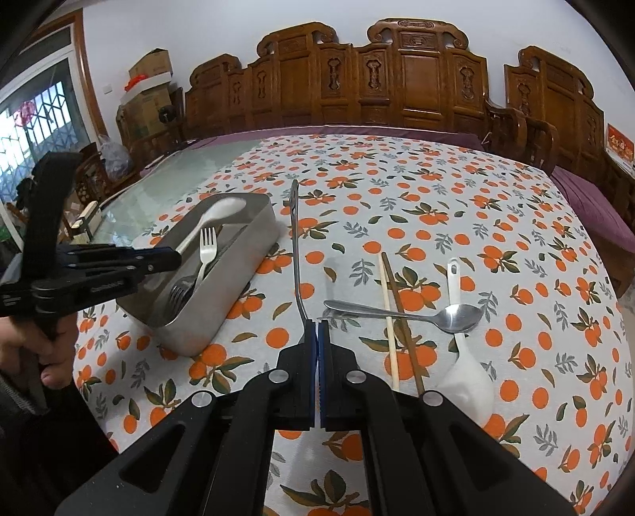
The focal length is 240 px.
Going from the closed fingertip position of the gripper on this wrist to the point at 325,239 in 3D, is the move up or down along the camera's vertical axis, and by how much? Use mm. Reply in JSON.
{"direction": "up", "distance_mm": 71}

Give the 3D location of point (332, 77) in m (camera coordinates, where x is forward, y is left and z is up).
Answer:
(1.032, -0.088, 1.031)

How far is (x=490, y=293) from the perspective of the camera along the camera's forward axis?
206mm

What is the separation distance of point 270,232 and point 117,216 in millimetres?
591

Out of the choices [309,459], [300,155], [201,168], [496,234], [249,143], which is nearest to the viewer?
[309,459]

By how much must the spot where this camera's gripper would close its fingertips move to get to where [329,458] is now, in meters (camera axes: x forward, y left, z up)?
(0.005, -0.008, -0.098)

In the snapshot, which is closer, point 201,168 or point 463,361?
point 463,361

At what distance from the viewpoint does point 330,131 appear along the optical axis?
3.430ft

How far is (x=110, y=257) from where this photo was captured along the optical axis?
173 mm

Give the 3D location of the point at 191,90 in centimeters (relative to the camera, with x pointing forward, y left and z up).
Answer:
(138.5, 99.6, 142.1)

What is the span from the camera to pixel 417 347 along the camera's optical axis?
186mm

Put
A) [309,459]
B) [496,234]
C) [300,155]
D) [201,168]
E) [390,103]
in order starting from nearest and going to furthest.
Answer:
[309,459] → [496,234] → [300,155] → [201,168] → [390,103]

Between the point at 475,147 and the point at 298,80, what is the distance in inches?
40.11

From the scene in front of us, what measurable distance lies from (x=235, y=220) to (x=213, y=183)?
0.226 m

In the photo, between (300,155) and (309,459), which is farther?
(300,155)

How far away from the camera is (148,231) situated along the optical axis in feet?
1.322

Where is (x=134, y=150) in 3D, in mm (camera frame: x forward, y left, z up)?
(1291, 1354, 879)

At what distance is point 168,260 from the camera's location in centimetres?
19.6

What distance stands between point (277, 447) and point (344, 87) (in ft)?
4.682

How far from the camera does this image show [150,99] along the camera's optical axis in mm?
1251

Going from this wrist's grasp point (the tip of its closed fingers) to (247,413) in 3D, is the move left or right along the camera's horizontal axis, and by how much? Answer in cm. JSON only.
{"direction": "left", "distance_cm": 2.1}

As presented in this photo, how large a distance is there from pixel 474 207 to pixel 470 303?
0.629 ft

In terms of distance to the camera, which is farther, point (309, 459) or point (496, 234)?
point (496, 234)

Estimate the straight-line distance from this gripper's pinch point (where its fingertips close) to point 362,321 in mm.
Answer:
94

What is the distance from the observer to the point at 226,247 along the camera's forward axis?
311mm

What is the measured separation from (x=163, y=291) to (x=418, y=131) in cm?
117.7

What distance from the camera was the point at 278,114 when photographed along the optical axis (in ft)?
4.168
